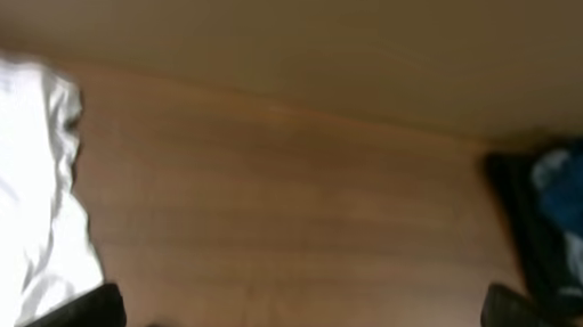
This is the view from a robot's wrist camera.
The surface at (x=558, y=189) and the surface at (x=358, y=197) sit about 31 cm from each other.
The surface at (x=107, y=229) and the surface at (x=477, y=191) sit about 54 cm from each other.
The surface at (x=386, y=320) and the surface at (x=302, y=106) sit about 33 cm from each other.
